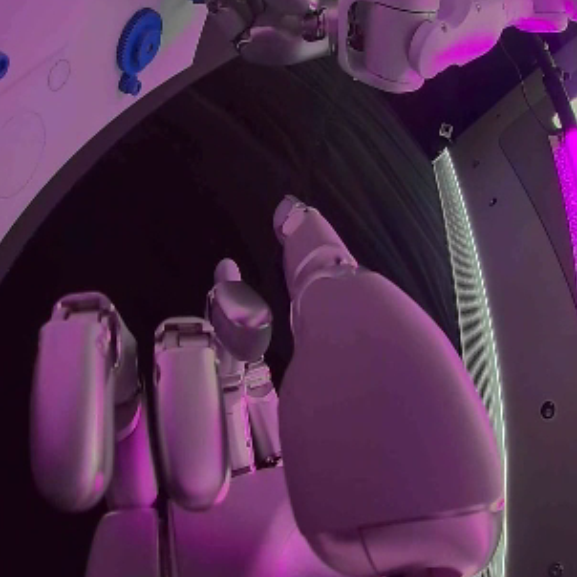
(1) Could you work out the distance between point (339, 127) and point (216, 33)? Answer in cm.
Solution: 115.1 centimeters
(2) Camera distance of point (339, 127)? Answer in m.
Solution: 1.376 meters
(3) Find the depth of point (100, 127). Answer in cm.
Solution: 23.8 centimeters
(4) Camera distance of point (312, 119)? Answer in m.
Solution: 1.214 meters
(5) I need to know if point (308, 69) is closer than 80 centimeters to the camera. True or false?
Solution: False
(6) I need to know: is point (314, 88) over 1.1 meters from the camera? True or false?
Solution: True
